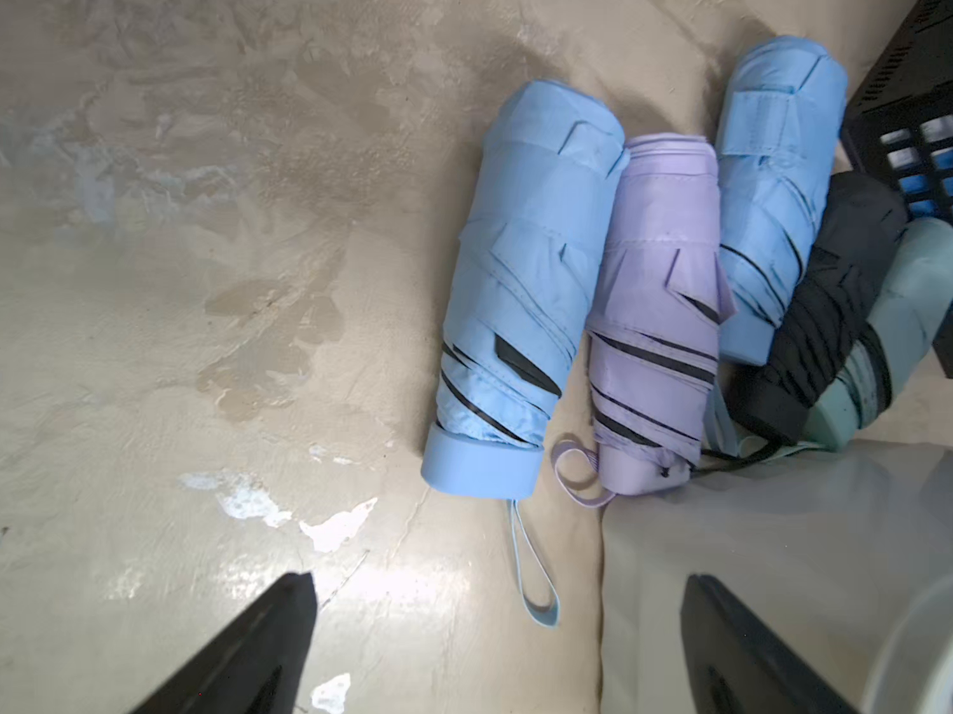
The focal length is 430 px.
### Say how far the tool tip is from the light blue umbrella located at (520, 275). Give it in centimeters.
10

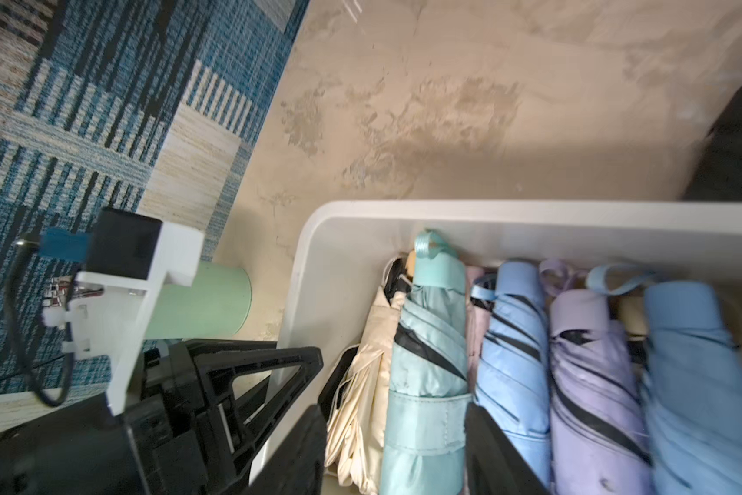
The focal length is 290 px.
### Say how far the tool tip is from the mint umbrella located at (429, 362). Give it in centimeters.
10

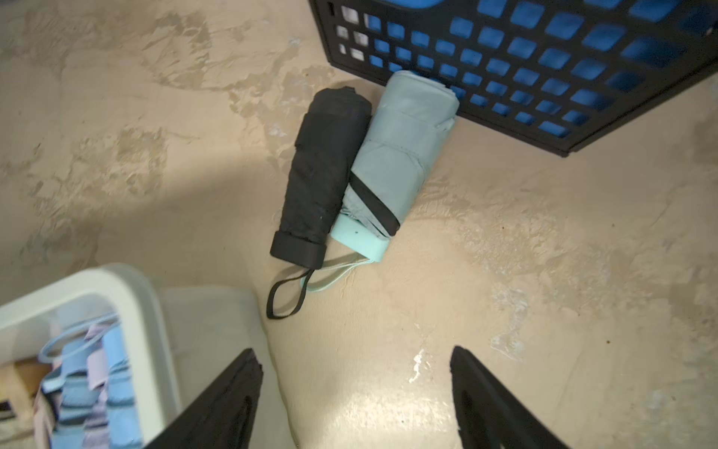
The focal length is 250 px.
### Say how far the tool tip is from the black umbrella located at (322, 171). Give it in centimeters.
17

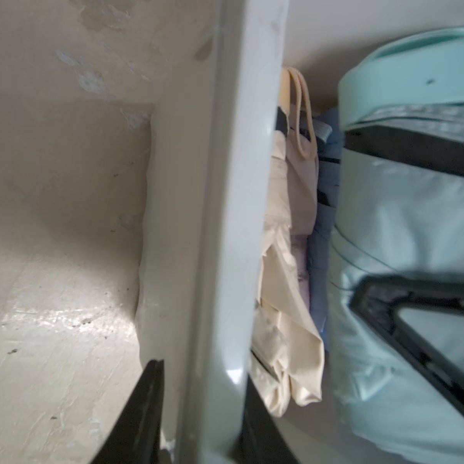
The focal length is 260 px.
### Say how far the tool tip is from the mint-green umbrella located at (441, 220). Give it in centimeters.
10

